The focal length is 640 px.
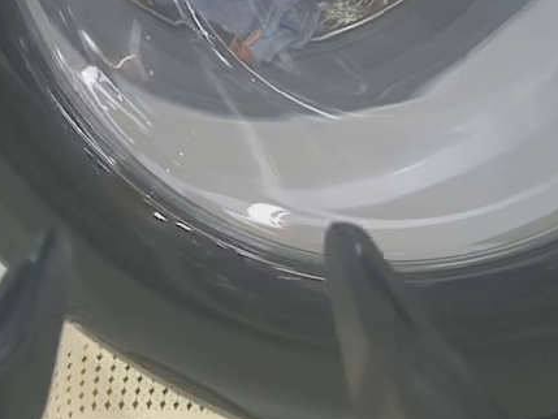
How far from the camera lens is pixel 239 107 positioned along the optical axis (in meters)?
0.416

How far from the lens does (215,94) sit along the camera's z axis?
1.345ft

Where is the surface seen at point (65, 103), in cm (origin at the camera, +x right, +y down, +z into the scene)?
(-11.5, -5.6, 33.1)

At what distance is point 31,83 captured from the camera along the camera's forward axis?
323 millimetres

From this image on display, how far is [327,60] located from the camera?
1.361ft

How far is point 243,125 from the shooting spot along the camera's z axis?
42.4cm

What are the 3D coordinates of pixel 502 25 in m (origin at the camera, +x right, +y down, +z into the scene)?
(0.136, -0.112, 0.391)

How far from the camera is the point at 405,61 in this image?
403mm

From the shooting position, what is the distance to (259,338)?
0.317 meters

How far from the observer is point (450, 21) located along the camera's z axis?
0.385 meters

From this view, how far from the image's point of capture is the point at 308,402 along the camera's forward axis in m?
0.316

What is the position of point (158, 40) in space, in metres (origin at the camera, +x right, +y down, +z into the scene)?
(-0.076, -0.106, 0.390)
